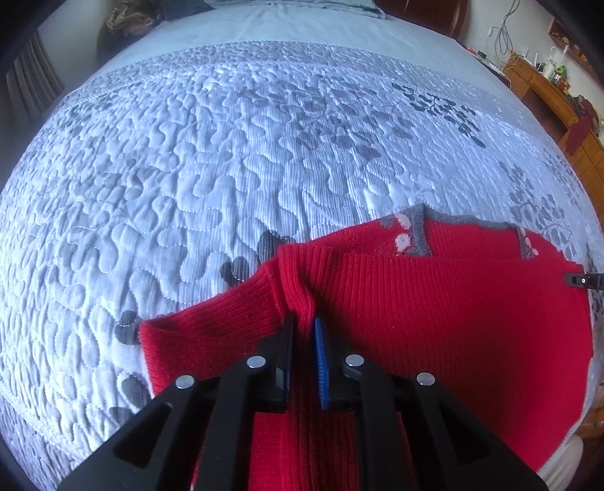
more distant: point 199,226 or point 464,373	point 199,226
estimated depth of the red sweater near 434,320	120 mm
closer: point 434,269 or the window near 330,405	not visible
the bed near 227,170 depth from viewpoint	169 mm
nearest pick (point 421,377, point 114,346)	point 421,377
